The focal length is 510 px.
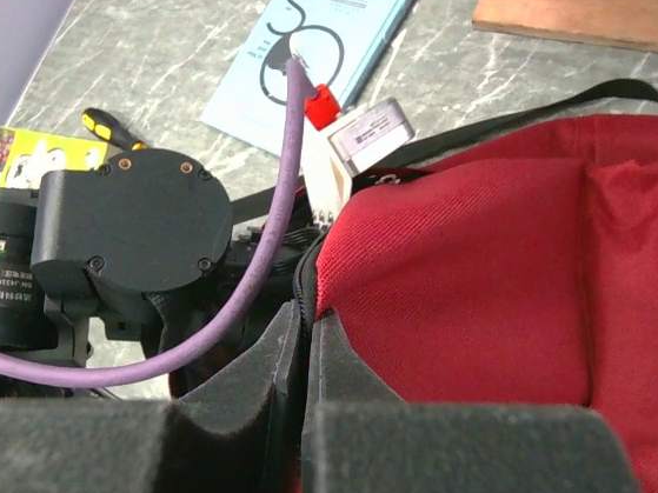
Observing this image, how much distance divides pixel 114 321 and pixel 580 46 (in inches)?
15.91

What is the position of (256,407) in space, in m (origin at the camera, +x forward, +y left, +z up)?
(0.073, 0.010, -0.023)

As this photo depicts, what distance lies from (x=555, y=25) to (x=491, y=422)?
0.463 meters

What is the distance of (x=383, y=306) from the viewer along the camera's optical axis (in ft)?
0.604

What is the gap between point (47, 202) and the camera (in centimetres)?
17.4

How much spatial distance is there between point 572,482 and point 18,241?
0.248 m

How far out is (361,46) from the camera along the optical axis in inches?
18.99

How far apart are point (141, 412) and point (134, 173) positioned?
0.165m

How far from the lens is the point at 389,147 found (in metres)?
0.256

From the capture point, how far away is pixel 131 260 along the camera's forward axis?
171mm

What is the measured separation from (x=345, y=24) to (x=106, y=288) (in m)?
0.407

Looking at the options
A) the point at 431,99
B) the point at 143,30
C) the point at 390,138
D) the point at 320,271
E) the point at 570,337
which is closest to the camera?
the point at 320,271

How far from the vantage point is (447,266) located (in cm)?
21.3

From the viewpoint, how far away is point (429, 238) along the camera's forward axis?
19.5 cm

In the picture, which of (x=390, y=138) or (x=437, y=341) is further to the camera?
(x=390, y=138)

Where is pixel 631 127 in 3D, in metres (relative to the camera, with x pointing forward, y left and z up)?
(0.344, -0.205, 0.080)

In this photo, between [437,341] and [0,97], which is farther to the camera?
[0,97]

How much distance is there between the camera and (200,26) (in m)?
0.596

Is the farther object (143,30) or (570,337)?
(143,30)

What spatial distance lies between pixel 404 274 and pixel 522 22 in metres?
0.338

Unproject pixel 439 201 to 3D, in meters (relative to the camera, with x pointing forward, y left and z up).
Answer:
(0.207, -0.045, 0.018)

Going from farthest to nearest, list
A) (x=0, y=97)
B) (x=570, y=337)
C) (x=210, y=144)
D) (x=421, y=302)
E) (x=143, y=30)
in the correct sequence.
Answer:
(x=0, y=97) > (x=143, y=30) > (x=210, y=144) > (x=570, y=337) > (x=421, y=302)

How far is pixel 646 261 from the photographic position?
30.2 centimetres
